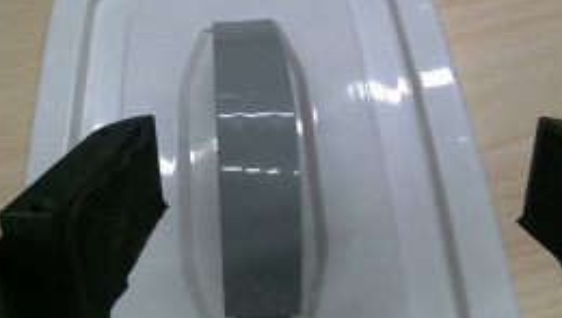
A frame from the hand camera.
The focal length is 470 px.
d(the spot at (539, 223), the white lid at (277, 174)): 7.1 centimetres
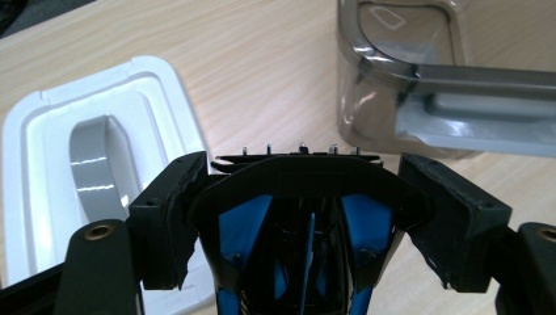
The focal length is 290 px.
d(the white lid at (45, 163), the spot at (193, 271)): 17.4 centimetres
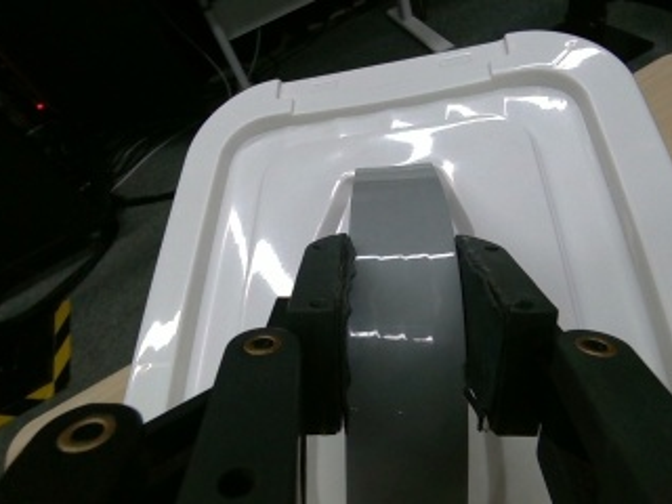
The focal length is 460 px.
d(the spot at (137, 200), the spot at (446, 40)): 132.3 centimetres
